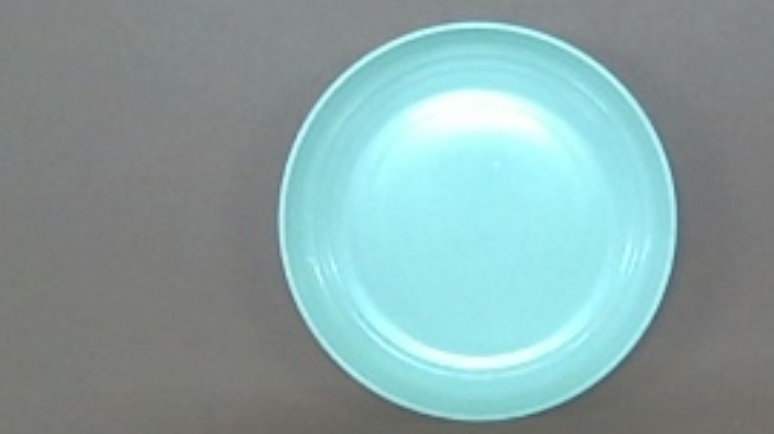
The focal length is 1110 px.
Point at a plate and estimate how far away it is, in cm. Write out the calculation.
Location: (478, 204)
Edges: (281, 221), (675, 221)
Size in the image = 675 - 281 = 394 px
True size ~ 19.5 cm
Depth = focal length * true size / size in the image = 1110 * 19.5 / 394 = 54.9 cm
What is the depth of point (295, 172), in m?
0.55
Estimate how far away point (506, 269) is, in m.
0.57
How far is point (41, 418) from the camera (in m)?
0.59
